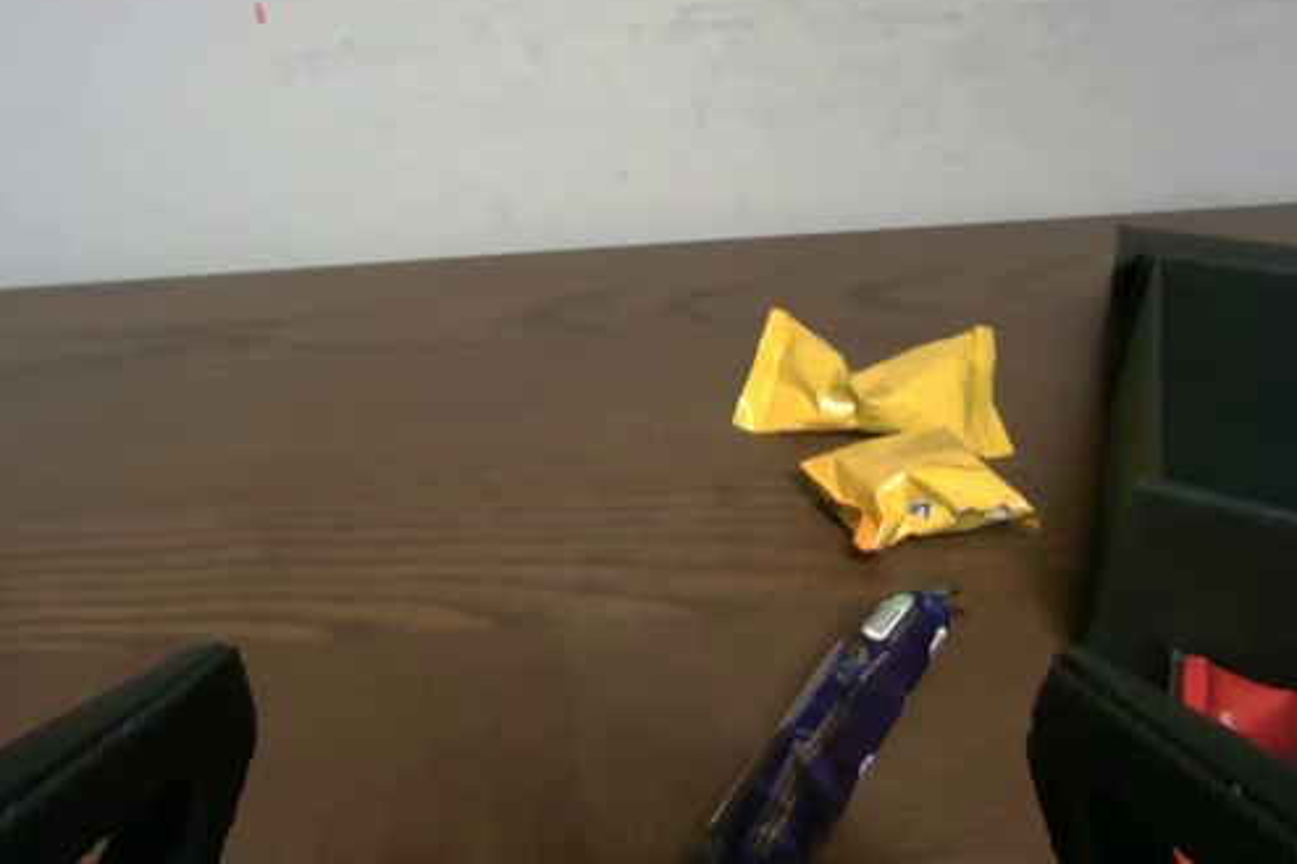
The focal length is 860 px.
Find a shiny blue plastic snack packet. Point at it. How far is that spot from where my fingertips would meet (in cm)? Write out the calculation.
Where the fingertips would meet: pixel (623, 695), depth ≈ 9.5 cm
Shiny blue plastic snack packet: pixel (781, 810), depth ≈ 21.5 cm
Forward = object depth - fingertip depth = 21.5 - 9.5 = 12.0 cm
Right of the fingertips ≈ 3.9 cm
Down from the fingertips ≈ 7.2 cm
Total distance = sqrt(forward^2 + right^2 + down^2) = sqrt(12.0^2 + 3.9^2 + 7.2^2) = 14.5 cm
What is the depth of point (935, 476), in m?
0.332
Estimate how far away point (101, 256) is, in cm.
60.4
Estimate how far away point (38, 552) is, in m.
0.359
